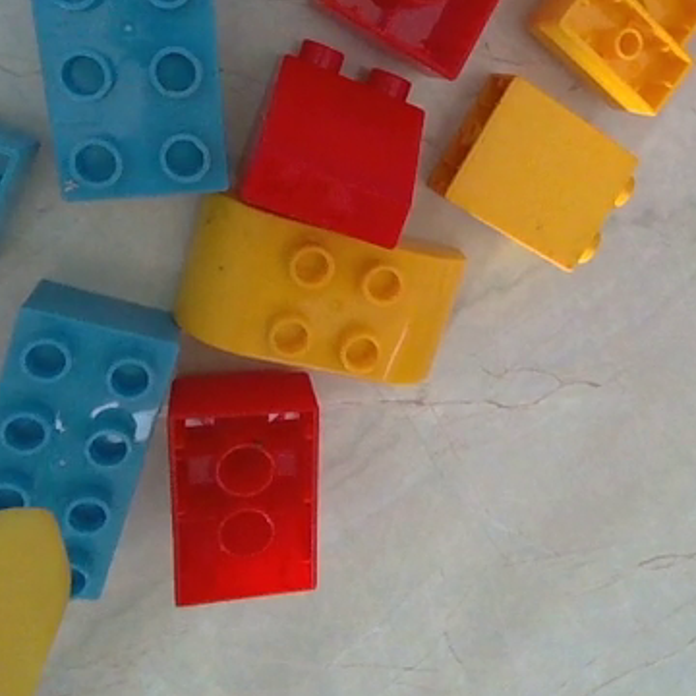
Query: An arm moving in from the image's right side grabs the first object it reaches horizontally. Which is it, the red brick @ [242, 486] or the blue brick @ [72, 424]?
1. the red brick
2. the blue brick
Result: 1
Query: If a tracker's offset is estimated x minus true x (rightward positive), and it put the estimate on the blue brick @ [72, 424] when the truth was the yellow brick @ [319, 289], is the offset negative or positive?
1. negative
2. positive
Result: 1
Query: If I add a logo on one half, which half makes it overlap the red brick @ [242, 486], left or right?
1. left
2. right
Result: 1
